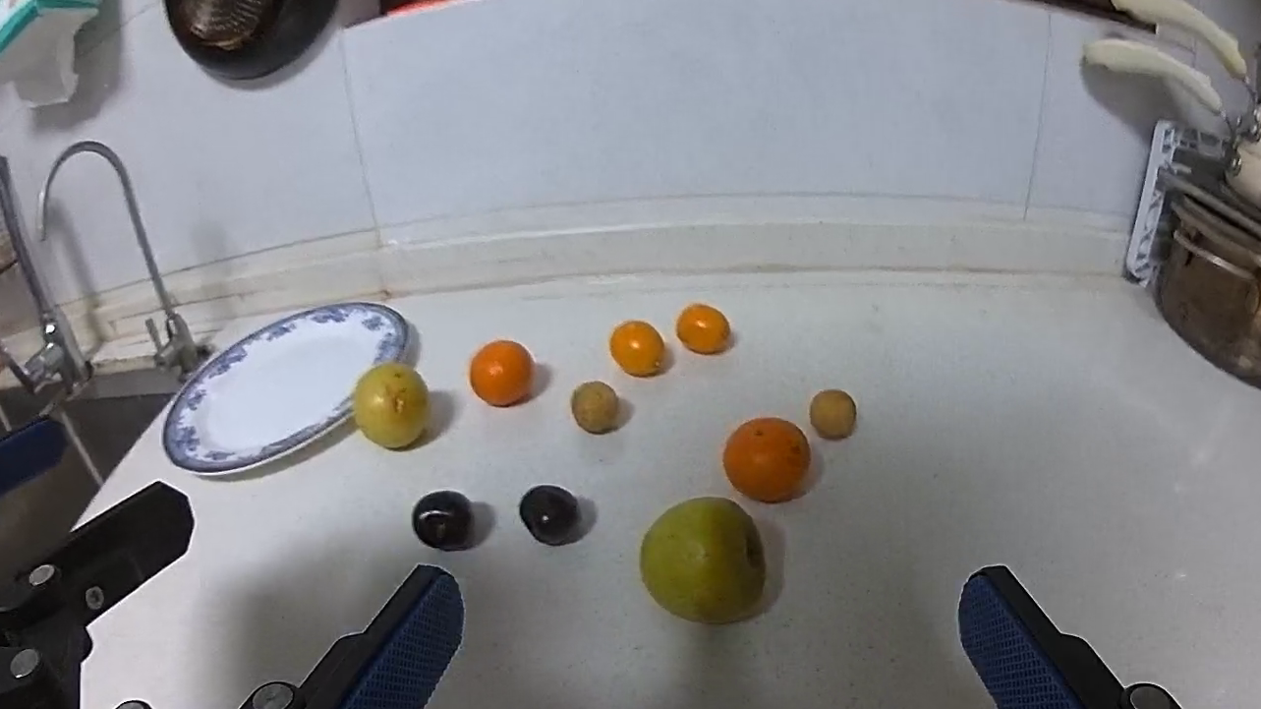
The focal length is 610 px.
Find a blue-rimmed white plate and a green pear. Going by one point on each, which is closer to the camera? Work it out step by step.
Blue-rimmed white plate: at (278, 389), depth: about 36.7 cm
Green pear: at (704, 566), depth: about 20.6 cm
Compare the depths: 20.6 < 36.7
Closer to the camera: green pear
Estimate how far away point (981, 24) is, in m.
0.383
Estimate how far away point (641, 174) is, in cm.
45.9
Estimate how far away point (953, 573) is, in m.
0.244
